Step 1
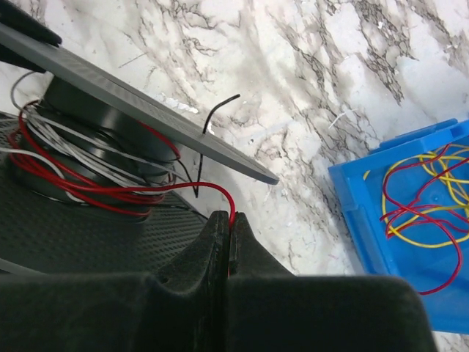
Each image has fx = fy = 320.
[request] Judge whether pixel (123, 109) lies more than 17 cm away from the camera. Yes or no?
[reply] no
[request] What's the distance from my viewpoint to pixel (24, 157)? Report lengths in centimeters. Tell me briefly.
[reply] The depth at pixel (24, 157) is 15.2 cm.
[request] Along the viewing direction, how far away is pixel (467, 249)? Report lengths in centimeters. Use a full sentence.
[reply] From the look of it, pixel (467, 249) is 32.7 cm from the camera.
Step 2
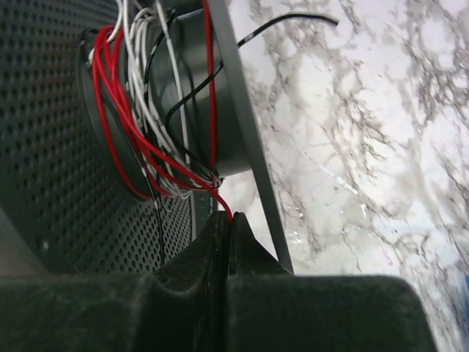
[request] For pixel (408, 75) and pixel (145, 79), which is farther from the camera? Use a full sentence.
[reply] Measured from the camera, the farther of pixel (408, 75) and pixel (145, 79) is pixel (408, 75).
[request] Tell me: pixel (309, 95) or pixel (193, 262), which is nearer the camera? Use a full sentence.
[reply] Of the two, pixel (309, 95) and pixel (193, 262), the one nearest the camera is pixel (193, 262).
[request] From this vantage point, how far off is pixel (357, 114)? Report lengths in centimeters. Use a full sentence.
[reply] From the look of it, pixel (357, 114) is 44.0 cm from the camera.
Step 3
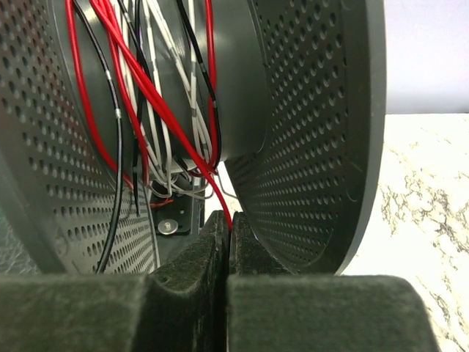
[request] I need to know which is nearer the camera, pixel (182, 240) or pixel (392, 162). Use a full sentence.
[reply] In the comparison between pixel (182, 240) and pixel (392, 162), the closer to the camera is pixel (182, 240).
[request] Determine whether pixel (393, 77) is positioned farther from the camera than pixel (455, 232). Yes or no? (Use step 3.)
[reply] yes
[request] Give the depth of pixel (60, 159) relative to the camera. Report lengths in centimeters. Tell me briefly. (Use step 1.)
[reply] Pixel (60, 159) lies at roughly 15.2 cm from the camera.
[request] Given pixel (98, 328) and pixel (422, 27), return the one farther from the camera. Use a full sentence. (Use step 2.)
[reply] Looking at pixel (98, 328) and pixel (422, 27), the one further back is pixel (422, 27).
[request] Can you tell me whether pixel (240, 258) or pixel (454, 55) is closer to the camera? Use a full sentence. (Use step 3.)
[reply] Of pixel (240, 258) and pixel (454, 55), the lower depth value goes to pixel (240, 258).
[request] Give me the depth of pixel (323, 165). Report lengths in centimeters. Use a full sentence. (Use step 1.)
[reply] The estimated depth of pixel (323, 165) from the camera is 32.7 cm.
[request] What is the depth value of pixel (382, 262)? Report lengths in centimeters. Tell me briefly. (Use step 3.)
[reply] Pixel (382, 262) appears at a camera distance of 44.6 cm.
